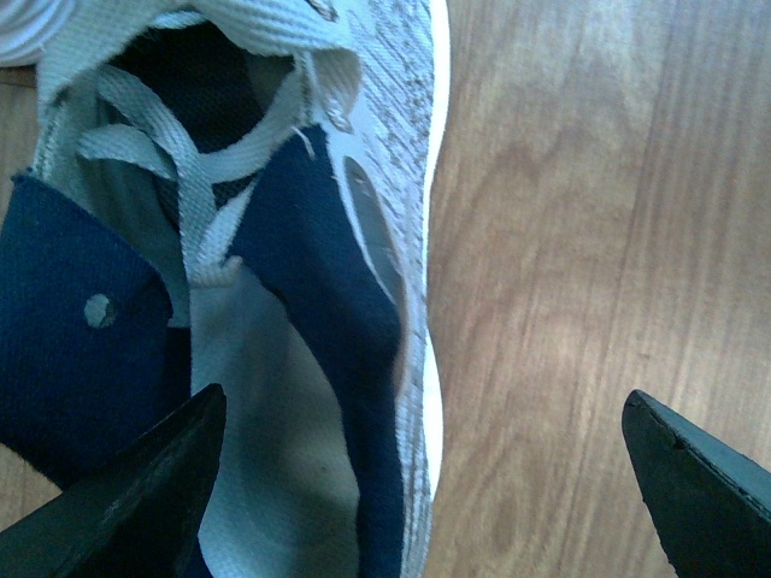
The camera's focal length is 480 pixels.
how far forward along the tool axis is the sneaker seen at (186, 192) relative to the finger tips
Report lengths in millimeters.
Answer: 17 mm in the pointing direction.
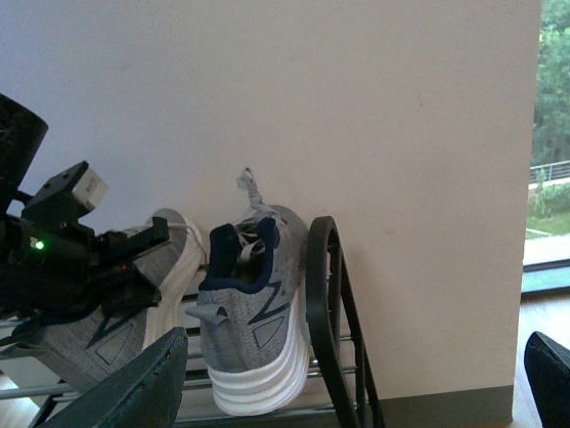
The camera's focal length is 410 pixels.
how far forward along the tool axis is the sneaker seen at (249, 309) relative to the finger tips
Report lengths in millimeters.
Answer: 162 mm in the pointing direction.
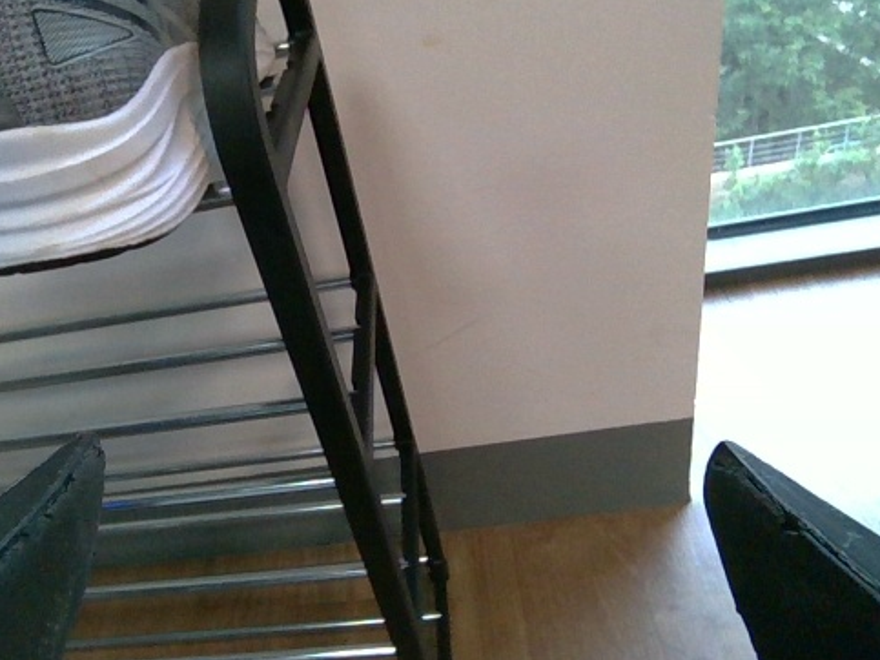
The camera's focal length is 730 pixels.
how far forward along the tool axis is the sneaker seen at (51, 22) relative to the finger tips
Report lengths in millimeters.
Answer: 165 mm in the pointing direction.
